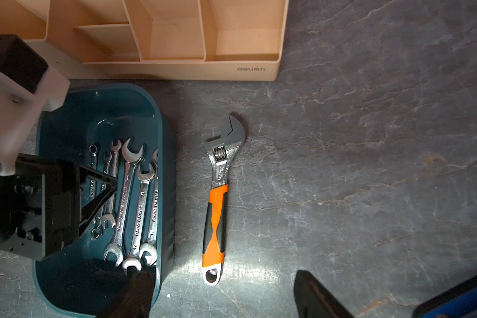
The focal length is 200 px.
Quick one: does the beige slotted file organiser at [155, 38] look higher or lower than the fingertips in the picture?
Higher.
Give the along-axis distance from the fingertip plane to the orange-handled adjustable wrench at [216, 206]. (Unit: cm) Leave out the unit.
14.6
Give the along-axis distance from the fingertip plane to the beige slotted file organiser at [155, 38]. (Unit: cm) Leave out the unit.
23.2
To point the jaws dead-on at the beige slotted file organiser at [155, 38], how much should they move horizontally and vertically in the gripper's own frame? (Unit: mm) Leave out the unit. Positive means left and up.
(+85, +117)
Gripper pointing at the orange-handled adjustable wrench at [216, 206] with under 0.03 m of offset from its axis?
No.
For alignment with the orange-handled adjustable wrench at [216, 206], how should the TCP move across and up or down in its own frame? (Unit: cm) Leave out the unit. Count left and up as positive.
(+0.7, -6.1)
